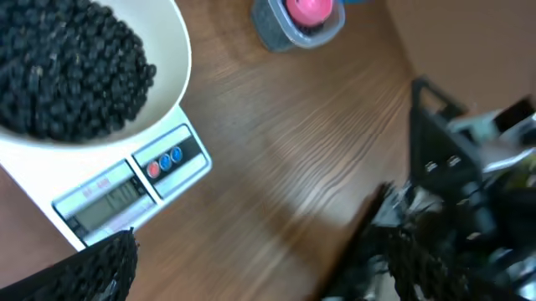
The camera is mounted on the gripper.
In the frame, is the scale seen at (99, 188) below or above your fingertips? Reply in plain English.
The scale seen at (99, 188) appears above the fingertips in the frame.
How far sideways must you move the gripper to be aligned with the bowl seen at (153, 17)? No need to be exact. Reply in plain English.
From here, 4 inches left.
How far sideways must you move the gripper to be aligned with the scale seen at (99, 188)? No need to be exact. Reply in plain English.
From here, 6 inches left.
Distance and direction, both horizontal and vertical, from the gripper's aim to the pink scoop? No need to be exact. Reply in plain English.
2 inches right and 3 inches up, roughly.
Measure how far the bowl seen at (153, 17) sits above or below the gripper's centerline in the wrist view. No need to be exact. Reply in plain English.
3 inches up in the tool frame.
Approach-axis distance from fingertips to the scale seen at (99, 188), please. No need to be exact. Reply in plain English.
Something like 5 inches.
